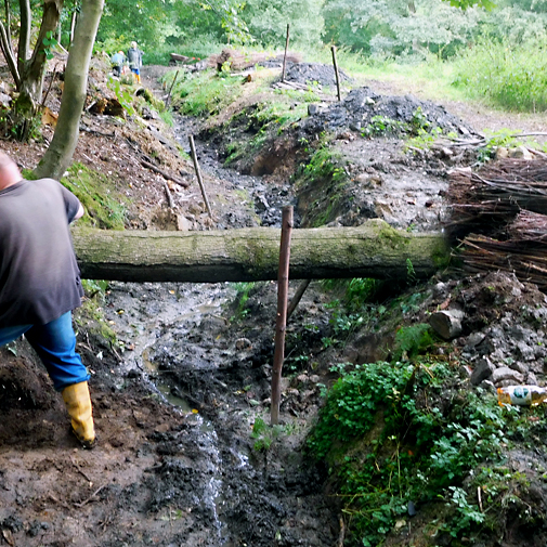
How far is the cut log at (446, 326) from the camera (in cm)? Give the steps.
Edge pixels: (428, 322), (461, 322)
Physical size ≈ 25.0 cm
Apparent size = 461 − 428 = 33 px
Focal length ≈ 580 px
Distance from the camera = focal length × physical size ÷ apparent size = 580 × 25.0 ÷ 33 = 439.4 cm
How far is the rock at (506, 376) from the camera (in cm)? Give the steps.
Edge pixels: (490, 378), (522, 375)
Physical size ≈ 20.6 cm
Apparent size = √((522 − 490)² + (378 − 375)²) = 32 px
Distance from the camera = focal length × physical size ÷ apparent size = 580 × 20.6 ÷ 32 = 373.4 cm
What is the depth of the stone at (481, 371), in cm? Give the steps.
Edge pixels: (486, 357), (474, 385)
Physical size ≈ 19.7 cm
Apparent size = √((486 − 474)² + (385 − 357)²) = 30 px
Distance from the camera = focal length × physical size ÷ apparent size = 580 × 19.7 ÷ 30 = 380.9 cm
